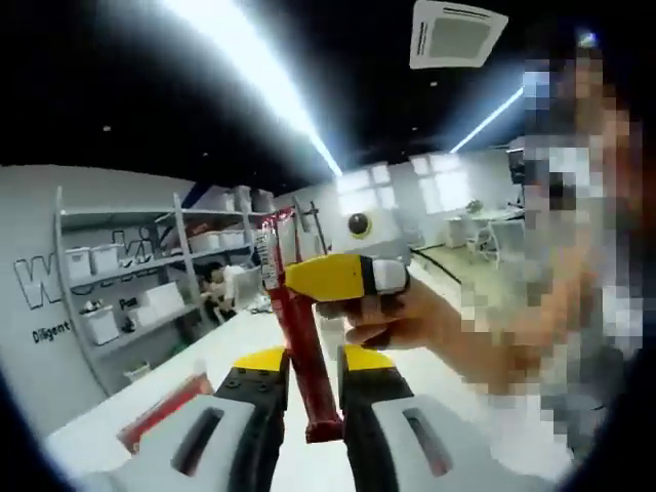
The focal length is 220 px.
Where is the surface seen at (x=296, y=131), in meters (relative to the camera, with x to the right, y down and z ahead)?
(-0.339, -1.652, 2.761)

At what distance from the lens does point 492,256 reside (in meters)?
2.694

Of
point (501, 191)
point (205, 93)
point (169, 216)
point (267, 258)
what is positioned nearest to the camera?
point (267, 258)

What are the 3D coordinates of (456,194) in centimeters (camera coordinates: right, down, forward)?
(325.3, -127.8, 432.2)

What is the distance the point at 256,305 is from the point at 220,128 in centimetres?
212.9

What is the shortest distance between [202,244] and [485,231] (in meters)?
4.271

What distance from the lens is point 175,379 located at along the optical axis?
52.9 cm

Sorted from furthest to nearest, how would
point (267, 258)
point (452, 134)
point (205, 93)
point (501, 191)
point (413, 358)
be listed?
point (501, 191) → point (452, 134) → point (205, 93) → point (413, 358) → point (267, 258)

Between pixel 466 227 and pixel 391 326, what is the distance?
4112 millimetres

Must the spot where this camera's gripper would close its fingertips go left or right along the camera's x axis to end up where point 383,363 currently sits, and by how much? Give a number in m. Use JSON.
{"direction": "right", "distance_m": 0.031}

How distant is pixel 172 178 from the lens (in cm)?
268.8

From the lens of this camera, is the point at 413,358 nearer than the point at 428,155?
Yes

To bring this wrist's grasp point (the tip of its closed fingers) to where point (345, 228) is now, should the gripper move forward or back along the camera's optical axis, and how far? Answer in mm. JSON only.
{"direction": "forward", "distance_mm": 97}

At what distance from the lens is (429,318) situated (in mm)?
193

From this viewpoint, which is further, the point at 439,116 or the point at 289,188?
the point at 289,188

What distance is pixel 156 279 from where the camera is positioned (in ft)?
6.916

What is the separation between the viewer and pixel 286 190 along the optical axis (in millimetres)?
5320

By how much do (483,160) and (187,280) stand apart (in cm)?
659.6

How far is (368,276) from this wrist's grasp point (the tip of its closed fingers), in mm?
46

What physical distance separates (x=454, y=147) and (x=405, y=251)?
18.103ft

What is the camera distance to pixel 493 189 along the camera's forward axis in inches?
155.41

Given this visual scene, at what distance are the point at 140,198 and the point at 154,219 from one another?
0.471 m

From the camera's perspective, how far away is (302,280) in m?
0.101

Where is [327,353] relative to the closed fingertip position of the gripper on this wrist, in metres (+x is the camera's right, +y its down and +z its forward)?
(0.024, 0.278, 0.496)

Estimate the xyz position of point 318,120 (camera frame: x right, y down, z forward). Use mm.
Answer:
(-31, -1708, 2552)

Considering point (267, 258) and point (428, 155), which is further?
point (428, 155)

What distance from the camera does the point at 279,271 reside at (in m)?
0.100
